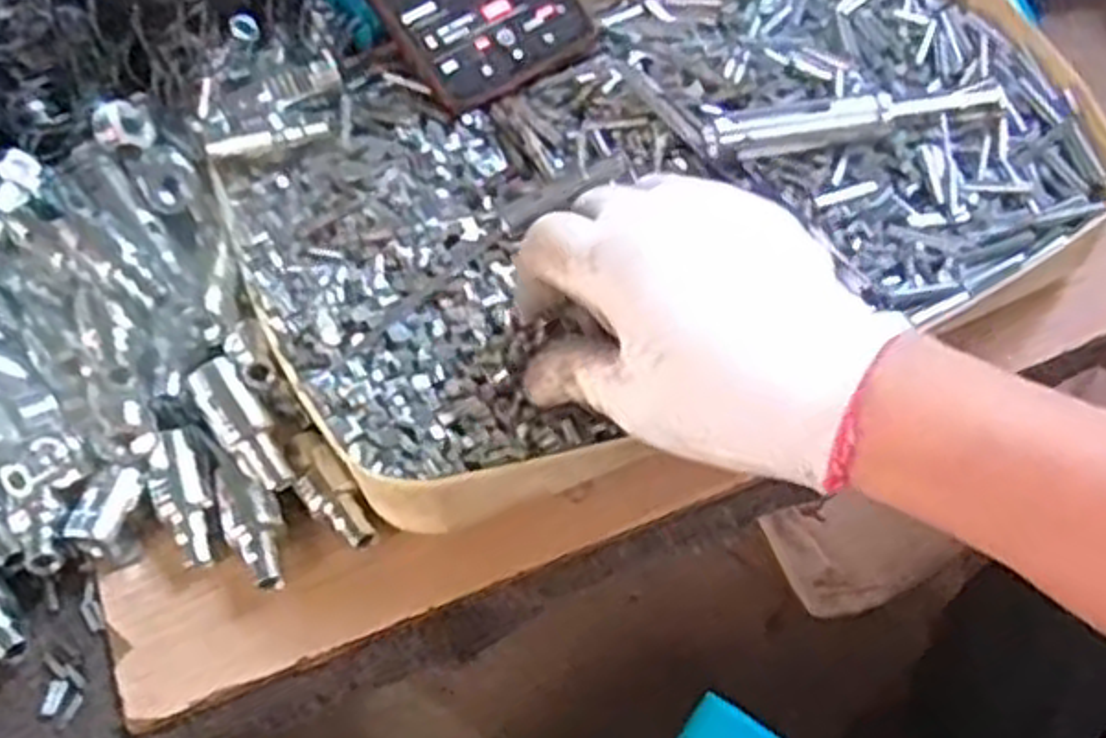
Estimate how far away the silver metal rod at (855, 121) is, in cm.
46.1
